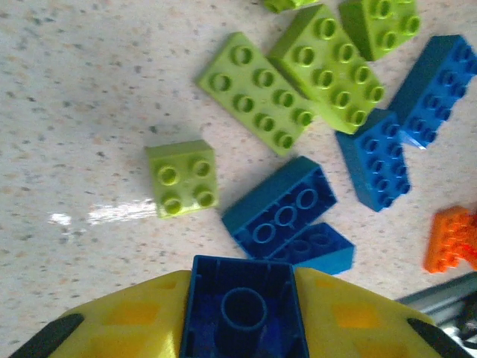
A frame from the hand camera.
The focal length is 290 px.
[request] With a dark bar growing down from the image's top, would the small blue brick located at (371, 151) stay uncovered longer than the lime brick located at (315, 52)?
[reply] yes
[request] If y grows downward from the top of the photo, does the small blue brick located at (371, 151) have a bigger y than the blue lego located at (436, 82)?
[reply] yes
[request] Is the claim 'the lime brick located at (315, 52) is not on the right side of the photo' correct?
[reply] no
[request] If the blue lego located at (436, 82) is nudged a bit to the left in the camera view, does the horizontal gap between it and the lime brick located at (315, 52) shrink?
[reply] yes
